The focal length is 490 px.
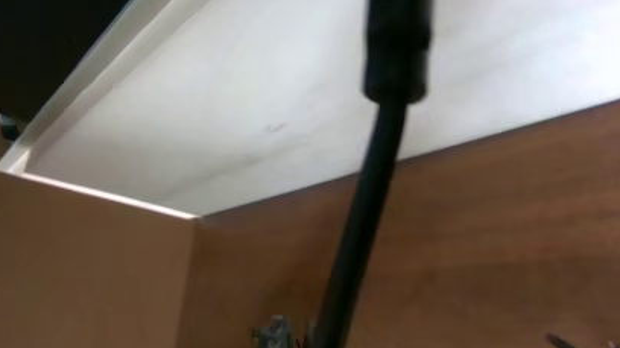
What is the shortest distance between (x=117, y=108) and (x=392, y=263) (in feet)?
1.331

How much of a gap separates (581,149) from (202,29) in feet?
1.282

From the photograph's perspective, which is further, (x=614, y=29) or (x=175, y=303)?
(x=175, y=303)

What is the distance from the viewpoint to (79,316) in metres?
0.912

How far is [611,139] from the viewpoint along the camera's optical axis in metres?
0.479

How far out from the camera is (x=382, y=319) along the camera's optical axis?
0.630 metres

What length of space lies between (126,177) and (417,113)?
0.559 metres

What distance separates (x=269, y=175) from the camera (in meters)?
0.799

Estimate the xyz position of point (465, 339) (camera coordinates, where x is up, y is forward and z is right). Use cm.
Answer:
(-17.9, 53.7, 16.8)

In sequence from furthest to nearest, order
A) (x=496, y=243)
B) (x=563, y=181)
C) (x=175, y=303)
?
(x=175, y=303)
(x=496, y=243)
(x=563, y=181)

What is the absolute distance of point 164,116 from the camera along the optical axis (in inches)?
24.82

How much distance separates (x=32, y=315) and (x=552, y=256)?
2.740 ft

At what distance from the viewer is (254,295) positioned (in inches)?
33.67

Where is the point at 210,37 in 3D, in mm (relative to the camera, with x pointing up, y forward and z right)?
(127, 455, -93)

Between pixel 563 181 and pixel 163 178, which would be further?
pixel 163 178

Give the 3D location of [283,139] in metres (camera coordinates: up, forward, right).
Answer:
(0.047, 0.663, -0.036)

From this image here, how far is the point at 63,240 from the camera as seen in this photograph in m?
0.922

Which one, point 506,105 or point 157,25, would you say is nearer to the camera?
point 157,25

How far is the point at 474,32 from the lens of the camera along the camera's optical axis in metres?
0.414

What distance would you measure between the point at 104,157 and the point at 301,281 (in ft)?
1.237

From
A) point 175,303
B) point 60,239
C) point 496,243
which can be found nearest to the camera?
point 496,243

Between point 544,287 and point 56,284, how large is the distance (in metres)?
0.812

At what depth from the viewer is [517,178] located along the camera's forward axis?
543 millimetres
